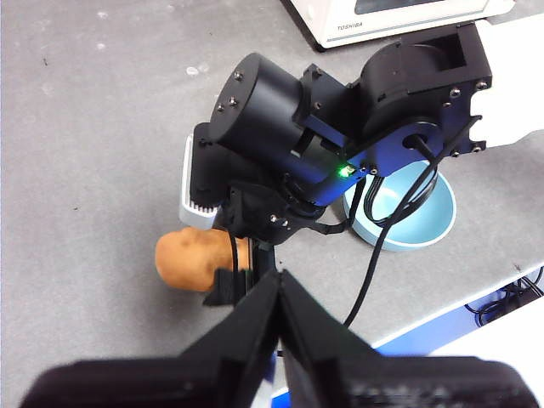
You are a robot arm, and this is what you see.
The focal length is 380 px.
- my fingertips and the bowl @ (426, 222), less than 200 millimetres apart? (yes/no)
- No
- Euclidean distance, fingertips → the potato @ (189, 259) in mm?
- 241 millimetres
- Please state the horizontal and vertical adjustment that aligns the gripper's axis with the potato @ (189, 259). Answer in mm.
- Left 82 millimetres, down 98 millimetres
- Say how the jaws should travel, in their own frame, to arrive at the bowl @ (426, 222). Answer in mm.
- Right 161 millimetres, down 96 millimetres, forward 285 millimetres
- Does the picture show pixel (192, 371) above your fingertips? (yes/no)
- No
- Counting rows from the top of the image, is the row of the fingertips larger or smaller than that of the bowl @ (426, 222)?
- Larger
